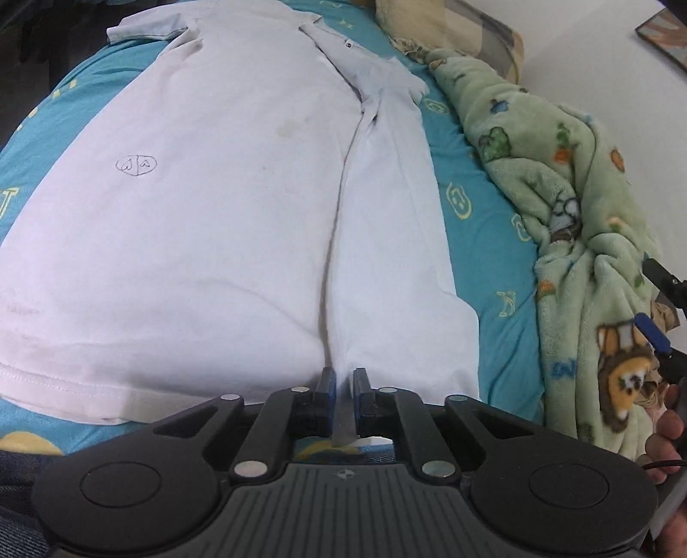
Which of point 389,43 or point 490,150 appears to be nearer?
point 490,150

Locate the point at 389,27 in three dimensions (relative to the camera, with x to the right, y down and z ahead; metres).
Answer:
(0.123, -0.776, 0.658)

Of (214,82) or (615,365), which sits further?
(615,365)

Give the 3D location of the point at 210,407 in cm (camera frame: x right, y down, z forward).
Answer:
(-4.2, 3.3, 8.8)

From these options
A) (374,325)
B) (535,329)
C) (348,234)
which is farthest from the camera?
(535,329)

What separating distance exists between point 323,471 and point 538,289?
526mm

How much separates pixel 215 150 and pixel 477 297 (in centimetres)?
34.4

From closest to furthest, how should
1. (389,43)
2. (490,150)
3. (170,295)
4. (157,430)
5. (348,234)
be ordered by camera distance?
(157,430)
(170,295)
(348,234)
(490,150)
(389,43)

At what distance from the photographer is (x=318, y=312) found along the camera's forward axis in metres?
0.20

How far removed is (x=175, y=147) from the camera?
0.20m

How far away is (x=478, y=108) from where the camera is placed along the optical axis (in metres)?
0.55

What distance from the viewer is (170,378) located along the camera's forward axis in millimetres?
138

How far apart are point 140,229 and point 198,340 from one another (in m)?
0.08

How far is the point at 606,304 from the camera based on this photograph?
1.215 feet

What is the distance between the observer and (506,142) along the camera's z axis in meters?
0.51

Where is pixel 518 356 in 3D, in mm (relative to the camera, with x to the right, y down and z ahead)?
(235, 78, 385)

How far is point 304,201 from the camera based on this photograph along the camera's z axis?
244 millimetres

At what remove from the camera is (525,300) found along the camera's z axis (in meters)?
0.45

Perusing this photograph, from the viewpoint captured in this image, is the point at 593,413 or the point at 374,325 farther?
the point at 593,413

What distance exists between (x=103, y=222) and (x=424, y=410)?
0.659 feet

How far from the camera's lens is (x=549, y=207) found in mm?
537

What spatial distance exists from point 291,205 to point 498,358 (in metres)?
0.30

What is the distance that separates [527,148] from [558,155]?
0.225 feet
